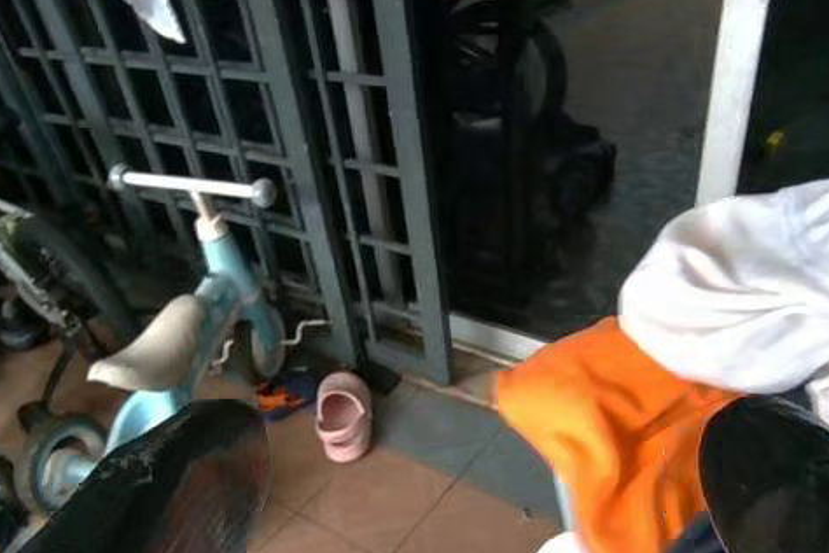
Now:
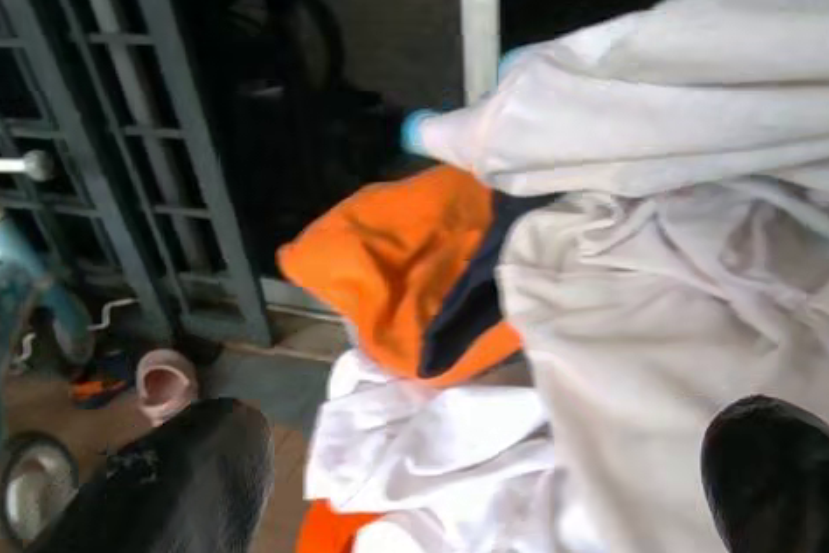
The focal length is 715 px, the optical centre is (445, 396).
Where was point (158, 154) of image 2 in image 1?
[372, 188]
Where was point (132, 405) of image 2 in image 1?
[308, 423]
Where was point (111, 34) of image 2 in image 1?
[348, 73]
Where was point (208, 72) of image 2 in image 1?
[434, 115]
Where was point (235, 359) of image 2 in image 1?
[410, 392]
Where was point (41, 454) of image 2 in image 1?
hidden
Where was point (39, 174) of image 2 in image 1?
[263, 201]
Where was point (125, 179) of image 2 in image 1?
[338, 208]
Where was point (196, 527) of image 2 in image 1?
on the gripper
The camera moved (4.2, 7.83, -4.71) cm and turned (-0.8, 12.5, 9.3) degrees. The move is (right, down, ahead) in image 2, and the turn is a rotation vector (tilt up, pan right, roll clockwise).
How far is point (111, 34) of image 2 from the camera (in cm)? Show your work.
Same point in image 1: (348, 73)
Lens distortion: small
Without the rotation = (348, 73) rotated by (0.8, -12.5, -9.3) degrees = (124, 74)
Shift in y = 74 - 34 = 40 px
Pixels from centre = 74 - 396 = -322 px
Depth = (focal length × move down - pixels from centre × move ahead) / shift = (715 × 7.83 - (-322) × (-4.71)) / 40 = (5598.45 - 1516.62) / 40 = 4081.83 / 40 = 102.0 cm
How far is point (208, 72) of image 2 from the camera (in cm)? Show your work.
Same point in image 1: (434, 115)
Lens distortion: small
Without the rotation = (434, 115) rotated by (0.8, -12.5, -9.3) degrees = (226, 112)
Shift in y = 112 - 72 = 40 px
Pixels from centre = 112 - 396 = -284 px
Depth = (focal length × move down - pixels from centre × move ahead) / shift = (715 × 7.83 - (-284) × (-4.71)) / 40 = (5598.45 - 1337.64) / 40 = 4260.81 / 40 = 106.5 cm
